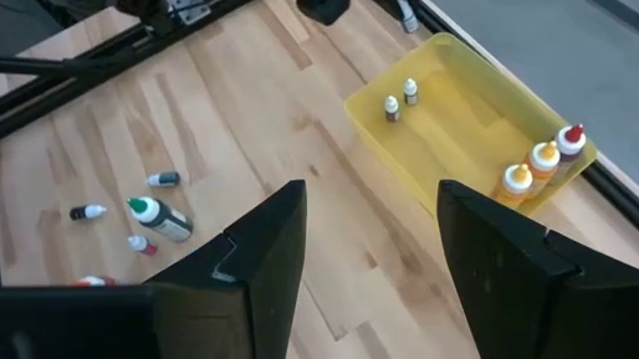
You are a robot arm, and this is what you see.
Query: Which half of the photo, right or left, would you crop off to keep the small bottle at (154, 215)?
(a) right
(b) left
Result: a
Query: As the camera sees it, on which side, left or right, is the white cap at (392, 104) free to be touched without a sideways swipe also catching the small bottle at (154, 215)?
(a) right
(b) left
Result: a
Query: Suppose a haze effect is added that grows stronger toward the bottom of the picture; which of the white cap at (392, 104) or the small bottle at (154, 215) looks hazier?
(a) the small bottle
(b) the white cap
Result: a
